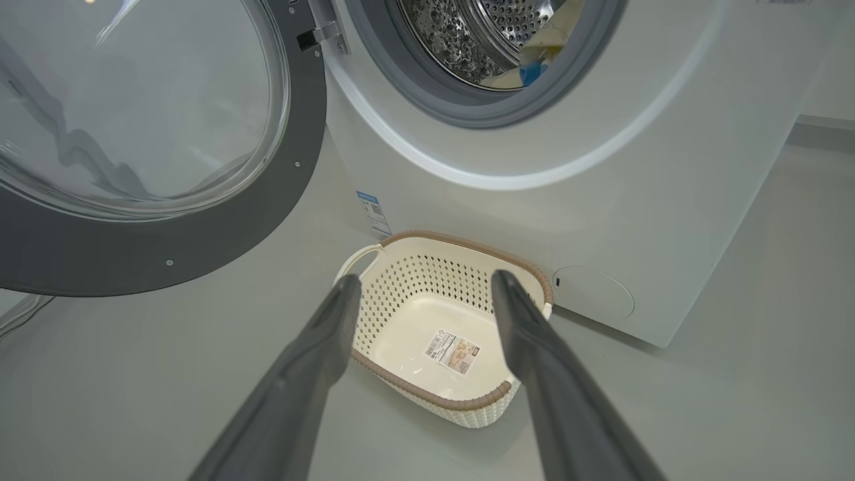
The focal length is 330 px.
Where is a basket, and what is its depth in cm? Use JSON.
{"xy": [425, 341], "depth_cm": 54.0}
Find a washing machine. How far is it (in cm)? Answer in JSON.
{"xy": [559, 129], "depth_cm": 34.1}
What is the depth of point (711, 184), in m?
0.265
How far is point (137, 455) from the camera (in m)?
0.509
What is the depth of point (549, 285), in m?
0.394
